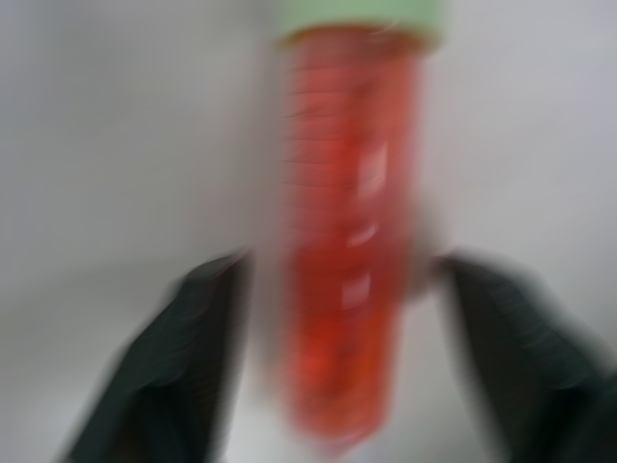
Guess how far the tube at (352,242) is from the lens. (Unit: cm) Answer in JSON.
{"estimate_cm": 9}
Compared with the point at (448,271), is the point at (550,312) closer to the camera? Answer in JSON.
{"estimate": true}
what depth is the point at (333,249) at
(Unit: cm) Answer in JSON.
{"estimate_cm": 9}
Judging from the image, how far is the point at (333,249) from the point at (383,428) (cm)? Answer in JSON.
{"estimate_cm": 6}
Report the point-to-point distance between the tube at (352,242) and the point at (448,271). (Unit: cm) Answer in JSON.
{"estimate_cm": 3}
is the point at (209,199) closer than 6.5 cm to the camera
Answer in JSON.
{"estimate": false}
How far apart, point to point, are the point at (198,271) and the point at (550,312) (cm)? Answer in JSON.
{"estimate_cm": 7}
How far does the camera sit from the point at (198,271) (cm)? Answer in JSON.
{"estimate_cm": 9}
